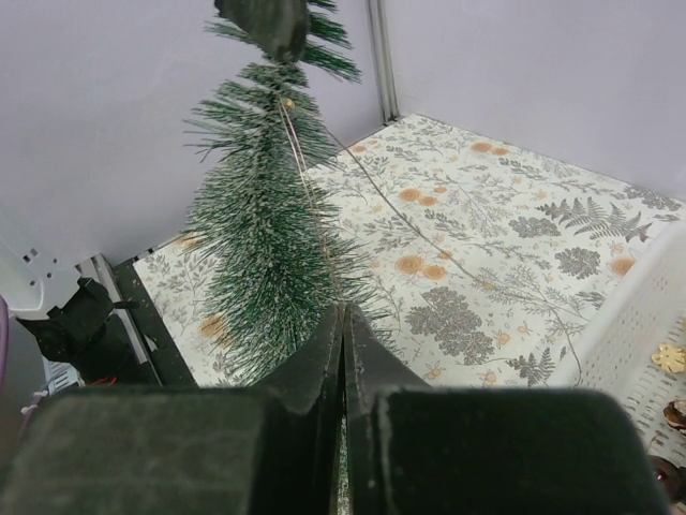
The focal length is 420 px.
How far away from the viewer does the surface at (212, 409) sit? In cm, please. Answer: Approx. 3.3 cm
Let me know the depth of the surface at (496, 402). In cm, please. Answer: Approx. 3.3 cm
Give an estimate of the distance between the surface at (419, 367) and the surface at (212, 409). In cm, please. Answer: Approx. 48.8 cm
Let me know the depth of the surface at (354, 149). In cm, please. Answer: Approx. 92.5 cm
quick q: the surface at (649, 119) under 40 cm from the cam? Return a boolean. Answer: False
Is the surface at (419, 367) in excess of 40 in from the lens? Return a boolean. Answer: False
